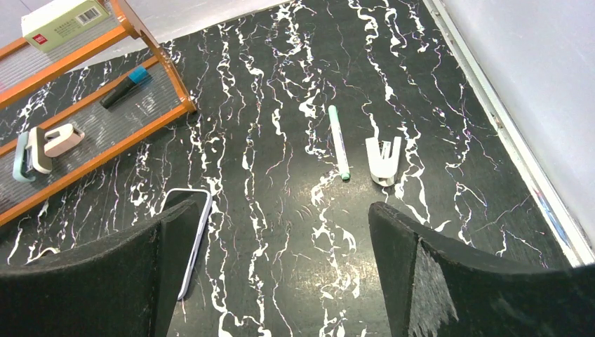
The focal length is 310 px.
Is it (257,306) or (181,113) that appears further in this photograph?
(181,113)

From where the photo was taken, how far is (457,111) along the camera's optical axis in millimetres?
418

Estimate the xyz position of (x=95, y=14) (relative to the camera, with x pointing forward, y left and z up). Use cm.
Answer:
(44.0, 29.7, 23.0)

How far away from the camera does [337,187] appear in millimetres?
408

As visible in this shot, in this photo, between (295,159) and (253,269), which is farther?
(295,159)

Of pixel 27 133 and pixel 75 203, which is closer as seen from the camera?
pixel 75 203

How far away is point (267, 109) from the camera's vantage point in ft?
1.643

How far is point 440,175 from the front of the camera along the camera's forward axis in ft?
1.255

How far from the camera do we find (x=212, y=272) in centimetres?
39.4

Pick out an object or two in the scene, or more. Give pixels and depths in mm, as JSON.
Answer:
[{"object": "green pen", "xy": [339, 140], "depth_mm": 432}, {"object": "white clip", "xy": [384, 160], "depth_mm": 382}]

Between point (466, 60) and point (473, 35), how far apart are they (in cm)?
4.5

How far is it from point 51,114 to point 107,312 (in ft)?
2.462

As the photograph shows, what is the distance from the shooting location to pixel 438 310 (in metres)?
0.078

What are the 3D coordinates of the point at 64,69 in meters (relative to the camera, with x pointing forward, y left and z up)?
(0.418, 0.325, 0.142)

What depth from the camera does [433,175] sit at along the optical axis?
385 millimetres

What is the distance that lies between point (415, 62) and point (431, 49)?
3.5 centimetres

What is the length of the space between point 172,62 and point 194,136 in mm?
217

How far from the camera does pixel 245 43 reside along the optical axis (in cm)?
59.4
